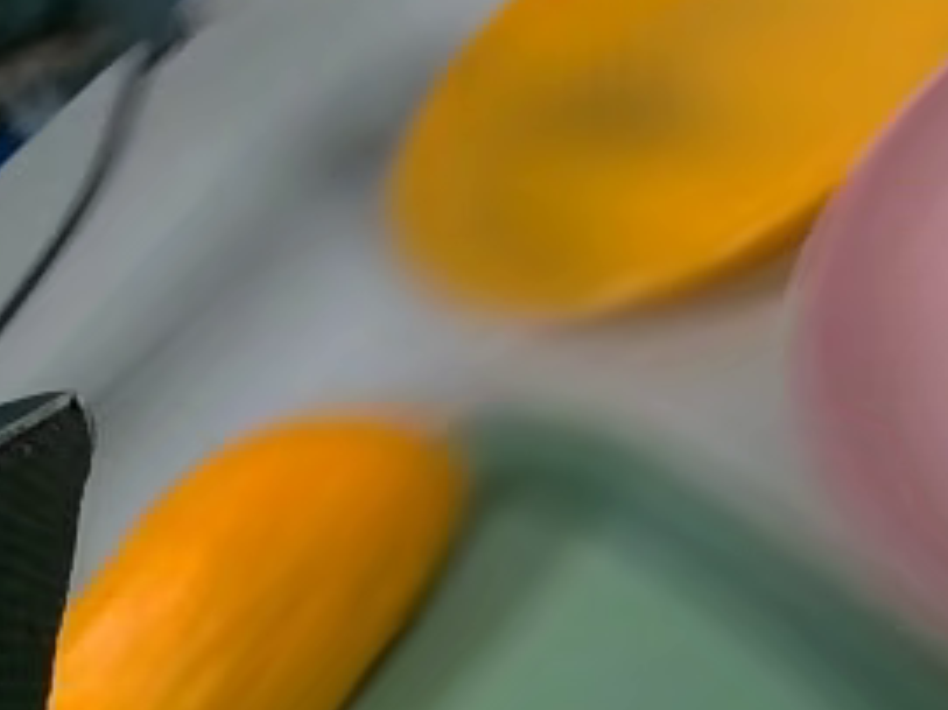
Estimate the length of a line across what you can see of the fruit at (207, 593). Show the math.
True size ≈ 5.8 cm
Opposite edges: (134, 532), (341, 705)
Size in pixels = sqrt((341 - 134)^2 + (705 - 532)^2) = 270 px
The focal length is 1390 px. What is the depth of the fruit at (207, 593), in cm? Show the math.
Distance = focal length * true size / size in pixels = 1390 * 5.8 / 270 = 29.9 cm
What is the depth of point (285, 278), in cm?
47.6
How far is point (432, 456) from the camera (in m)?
0.293
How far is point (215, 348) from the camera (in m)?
0.472
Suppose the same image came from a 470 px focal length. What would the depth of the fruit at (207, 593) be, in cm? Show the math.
Distance = focal length * true size / size in pixels = 470 * 5.8 / 270 = 10.1 cm
